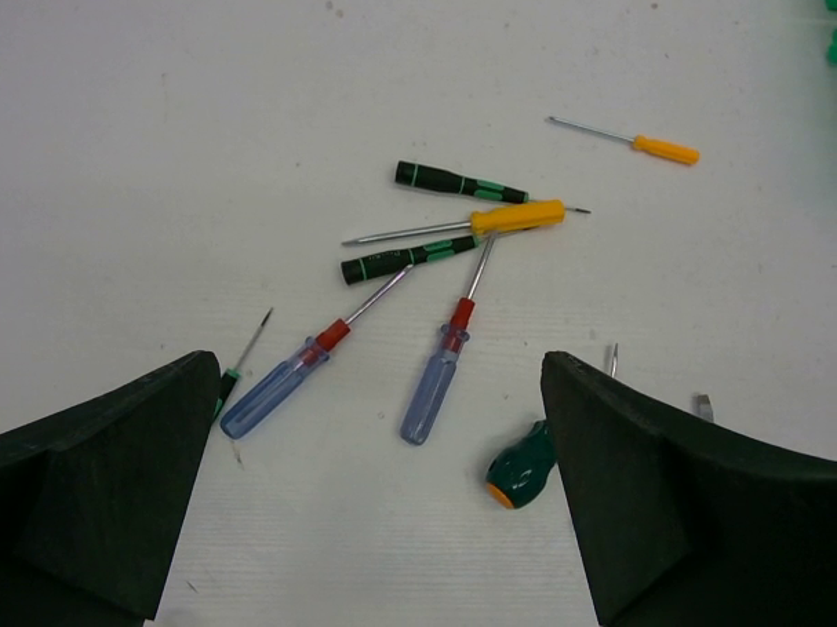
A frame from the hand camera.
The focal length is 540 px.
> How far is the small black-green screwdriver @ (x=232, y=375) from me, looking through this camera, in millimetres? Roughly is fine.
349 mm
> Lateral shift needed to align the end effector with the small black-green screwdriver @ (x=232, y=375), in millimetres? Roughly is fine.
Left by 102 mm
